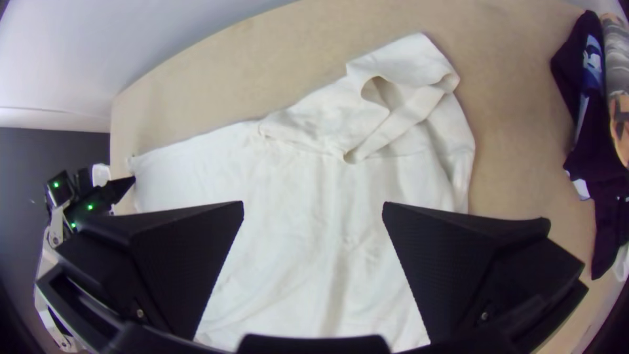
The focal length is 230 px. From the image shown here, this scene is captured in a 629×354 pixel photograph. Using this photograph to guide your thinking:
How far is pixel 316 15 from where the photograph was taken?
8.47 inches

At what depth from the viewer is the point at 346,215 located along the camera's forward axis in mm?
202

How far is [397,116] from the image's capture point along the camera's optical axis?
0.608ft

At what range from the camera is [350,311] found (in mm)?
197

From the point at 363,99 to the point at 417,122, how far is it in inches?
2.06

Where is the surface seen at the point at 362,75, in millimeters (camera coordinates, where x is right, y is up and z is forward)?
(44, 68, 195)

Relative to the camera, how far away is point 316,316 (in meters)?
0.21

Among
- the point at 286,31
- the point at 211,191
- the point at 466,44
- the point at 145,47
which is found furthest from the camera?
the point at 145,47

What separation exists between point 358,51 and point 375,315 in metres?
0.27

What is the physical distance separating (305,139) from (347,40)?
10.8 centimetres

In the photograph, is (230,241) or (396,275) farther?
(396,275)

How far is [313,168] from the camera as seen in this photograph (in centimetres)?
21.5

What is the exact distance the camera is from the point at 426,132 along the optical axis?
17.5 centimetres

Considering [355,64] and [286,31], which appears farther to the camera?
[286,31]

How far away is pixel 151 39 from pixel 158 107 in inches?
5.11

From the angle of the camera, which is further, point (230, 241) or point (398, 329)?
point (398, 329)

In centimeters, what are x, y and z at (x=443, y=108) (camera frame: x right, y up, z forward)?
(11.1, 3.6, 16.9)

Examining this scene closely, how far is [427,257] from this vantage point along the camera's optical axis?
6.7cm

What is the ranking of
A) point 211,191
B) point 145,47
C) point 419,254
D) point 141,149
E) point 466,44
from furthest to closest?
point 141,149, point 145,47, point 211,191, point 466,44, point 419,254

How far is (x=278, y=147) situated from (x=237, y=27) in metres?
0.18

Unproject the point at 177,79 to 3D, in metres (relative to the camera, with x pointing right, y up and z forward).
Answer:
(-0.227, 0.117, 0.309)

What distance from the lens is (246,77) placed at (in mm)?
249

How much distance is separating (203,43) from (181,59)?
0.06m
